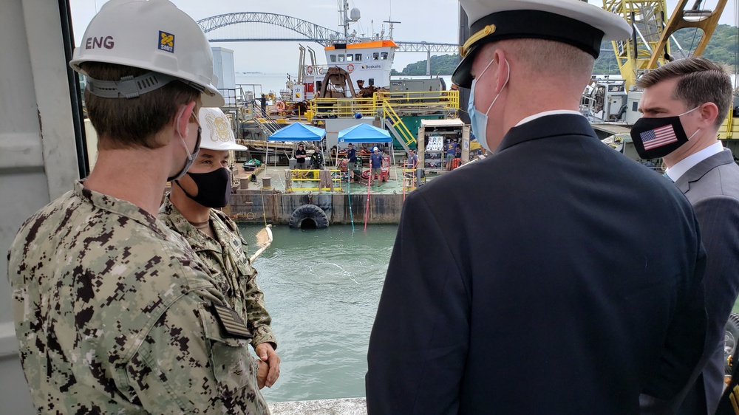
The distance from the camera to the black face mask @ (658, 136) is one hundred sixty-six centimetres.
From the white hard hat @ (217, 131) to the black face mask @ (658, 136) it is one hundred thirty-eight centimetres.
